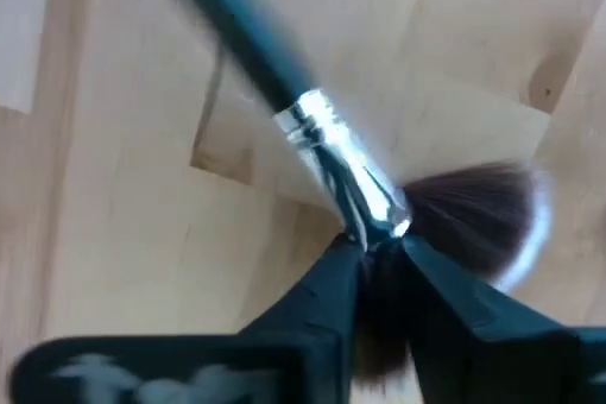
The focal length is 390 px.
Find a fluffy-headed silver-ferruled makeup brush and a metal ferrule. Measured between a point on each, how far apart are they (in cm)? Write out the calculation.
Fluffy-headed silver-ferruled makeup brush: at (479, 207), depth ≈ 9.7 cm
Metal ferrule: at (370, 201), depth ≈ 9.0 cm
Difference in the image plane ≈ 2.8 cm
Depth difference = 9.7 − 9.0 = 0.7 cm
Total distance = √(difference in the image plane² + depth difference²) = √(2.8² + 0.7²) = 2.9 cm
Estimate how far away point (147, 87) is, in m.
0.098
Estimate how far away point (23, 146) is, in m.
0.102
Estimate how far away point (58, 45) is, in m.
0.095
